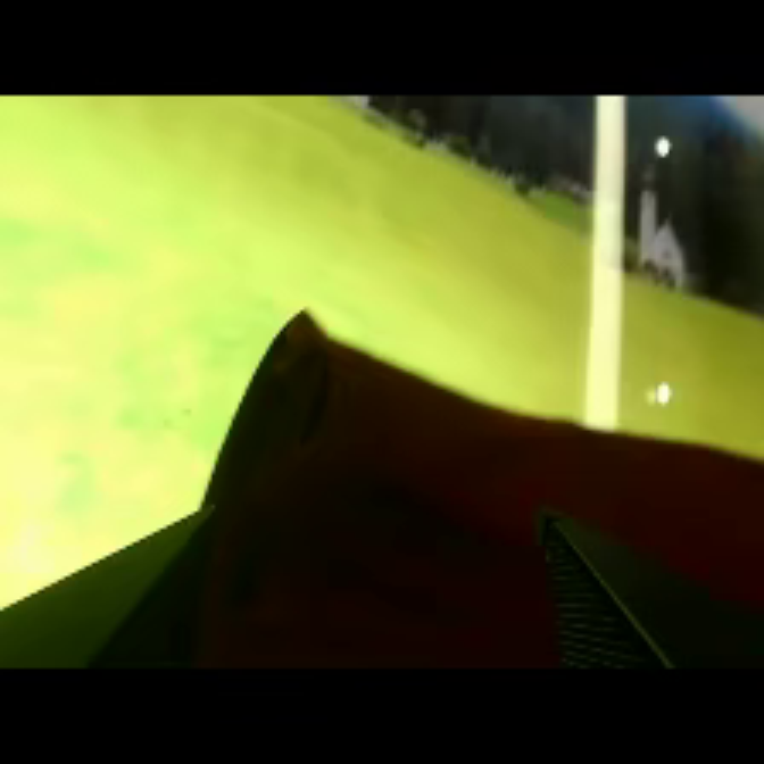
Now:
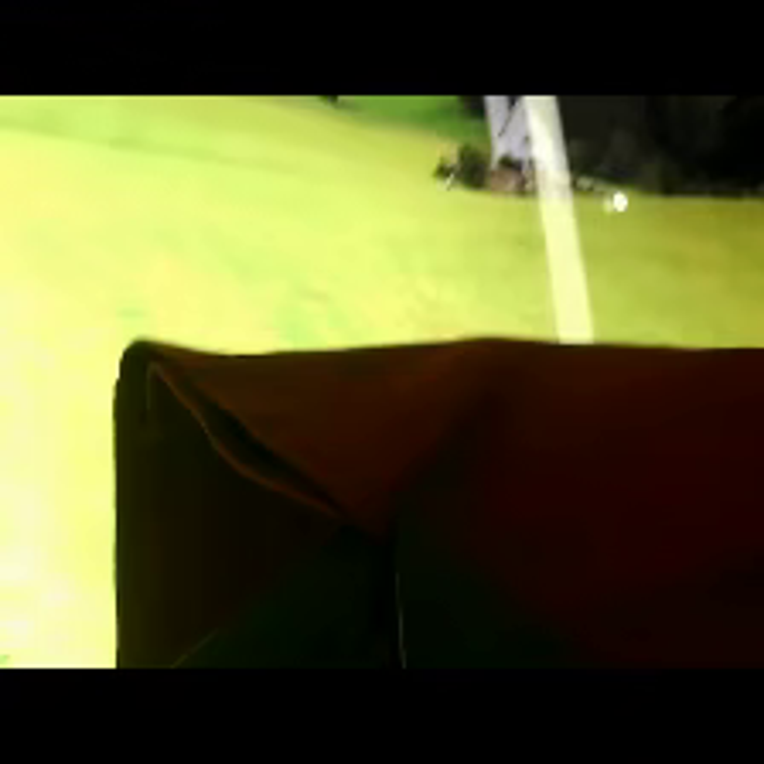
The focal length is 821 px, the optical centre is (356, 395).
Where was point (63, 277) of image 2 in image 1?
[266, 254]
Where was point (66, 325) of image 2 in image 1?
[259, 295]
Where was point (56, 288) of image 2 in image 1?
[258, 261]
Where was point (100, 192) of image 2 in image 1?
[312, 194]
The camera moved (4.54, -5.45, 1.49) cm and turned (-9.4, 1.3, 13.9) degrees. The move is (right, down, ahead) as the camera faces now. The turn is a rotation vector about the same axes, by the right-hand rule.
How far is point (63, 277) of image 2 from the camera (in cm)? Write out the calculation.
Match in image 1: (266, 254)
Lens distortion: small
With the camera's turn undone = (266, 254) rotated by (9.4, -1.3, -13.9) degrees = (194, 140)
Parallax in y = 140 - 277 = -137 px
Pixels from centre = 140 - 395 = -255 px
Depth = (focal length · move down - pixels from centre · move ahead) / parallax = (821 · (-5.45) - (-255) · 1.49) / (-137) = (-4474.45 - (-379.95)) / (-137) = -4094.5 / (-137) = 29.9 cm
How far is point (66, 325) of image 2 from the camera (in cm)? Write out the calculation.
Match in image 1: (259, 295)
Lens distortion: small
With the camera's turn undone = (259, 295) rotated by (9.4, -1.3, -13.9) degrees = (198, 185)
Parallax in y = 185 - 325 = -140 px
Pixels from centre = 185 - 395 = -210 px
Depth = (focal length · move down - pixels from centre · move ahead) / parallax = (821 · (-5.45) - (-210) · 1.49) / (-140) = (-4474.45 - (-312.9)) / (-140) = -4161.55 / (-140) = 29.7 cm
